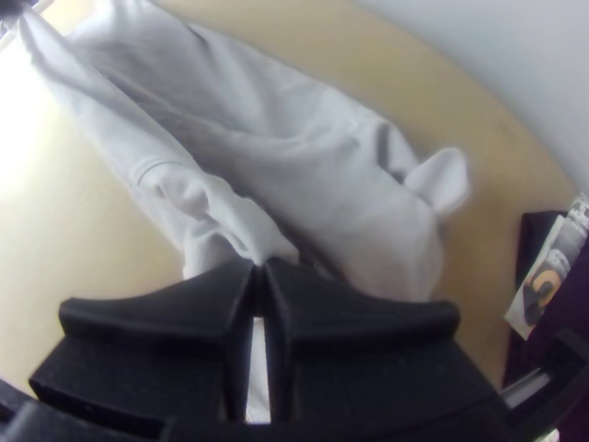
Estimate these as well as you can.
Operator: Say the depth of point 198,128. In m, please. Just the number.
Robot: 0.207
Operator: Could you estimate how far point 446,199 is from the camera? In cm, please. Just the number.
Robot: 16.4
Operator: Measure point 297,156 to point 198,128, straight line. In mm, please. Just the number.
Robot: 84
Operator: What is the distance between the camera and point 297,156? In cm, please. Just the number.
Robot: 19.3
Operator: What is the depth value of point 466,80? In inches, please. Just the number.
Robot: 10.9
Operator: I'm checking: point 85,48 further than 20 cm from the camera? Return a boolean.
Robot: true
